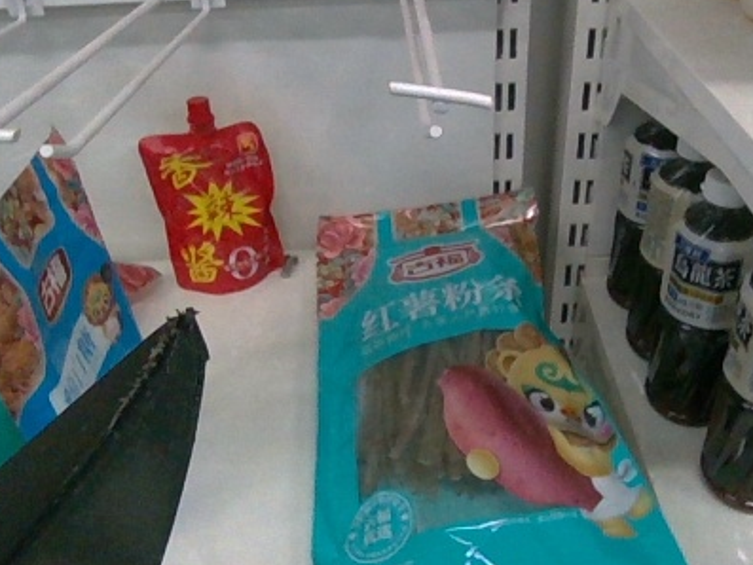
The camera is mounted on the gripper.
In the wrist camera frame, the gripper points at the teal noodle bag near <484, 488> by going down.
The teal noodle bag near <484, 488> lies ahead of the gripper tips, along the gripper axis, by 21.0 centimetres.
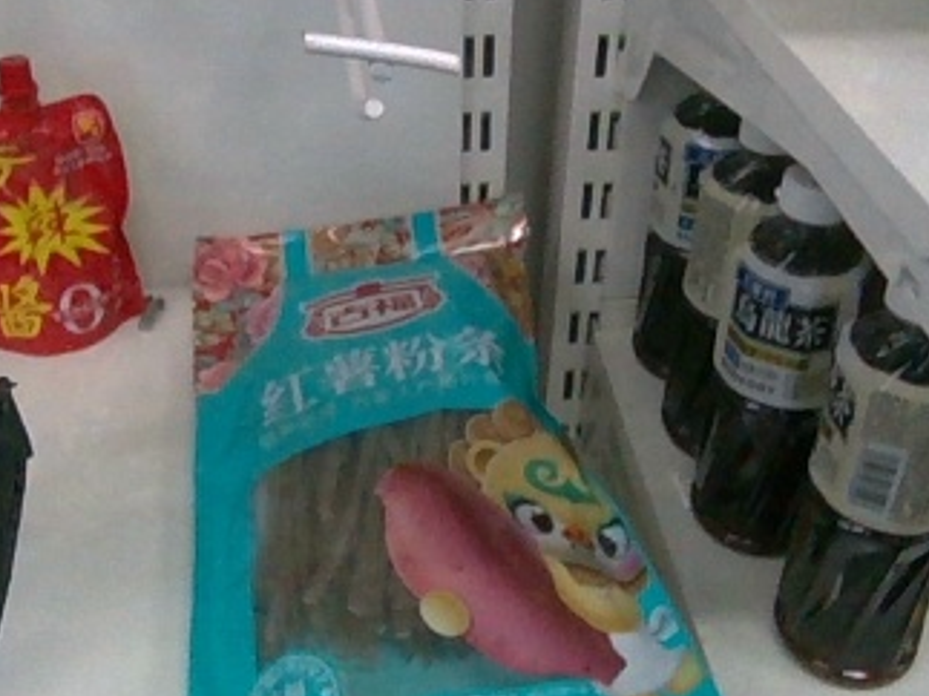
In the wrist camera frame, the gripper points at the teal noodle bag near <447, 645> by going down.
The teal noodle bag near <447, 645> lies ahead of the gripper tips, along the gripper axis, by 21.3 centimetres.
